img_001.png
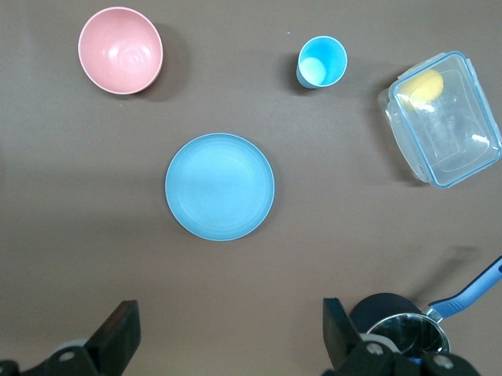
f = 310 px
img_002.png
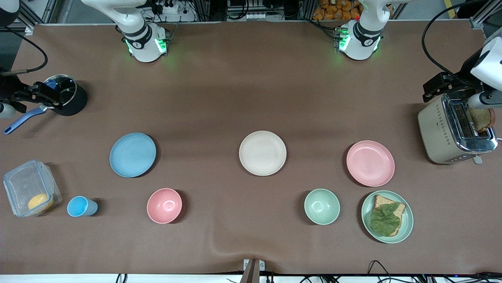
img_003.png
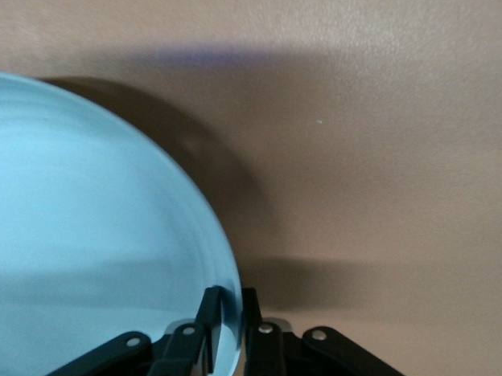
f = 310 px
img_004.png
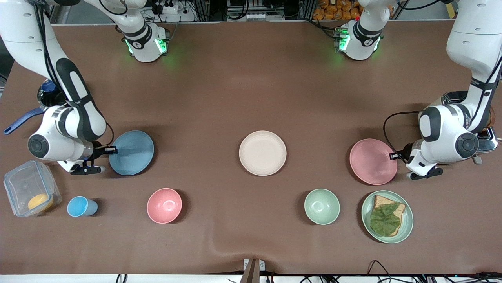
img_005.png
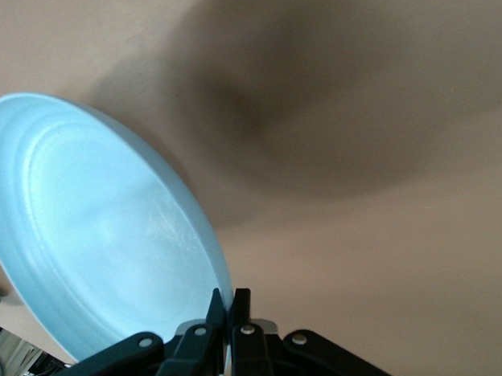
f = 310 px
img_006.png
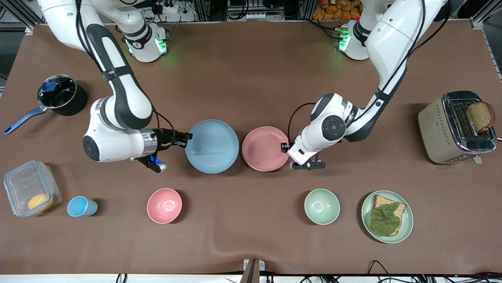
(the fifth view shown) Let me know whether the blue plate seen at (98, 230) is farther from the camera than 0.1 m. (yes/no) yes
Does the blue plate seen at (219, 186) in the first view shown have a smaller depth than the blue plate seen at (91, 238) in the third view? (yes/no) no
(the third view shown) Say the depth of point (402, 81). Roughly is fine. 0.12 m
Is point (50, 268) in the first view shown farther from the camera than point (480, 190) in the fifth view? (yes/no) yes
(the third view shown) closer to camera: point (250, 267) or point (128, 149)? point (128, 149)
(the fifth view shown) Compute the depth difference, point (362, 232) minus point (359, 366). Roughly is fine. 0.22 m
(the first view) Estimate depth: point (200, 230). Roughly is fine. 0.59 m
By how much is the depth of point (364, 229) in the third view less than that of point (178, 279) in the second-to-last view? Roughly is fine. 0.04 m
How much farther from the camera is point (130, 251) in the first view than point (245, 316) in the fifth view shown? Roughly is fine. 0.48 m
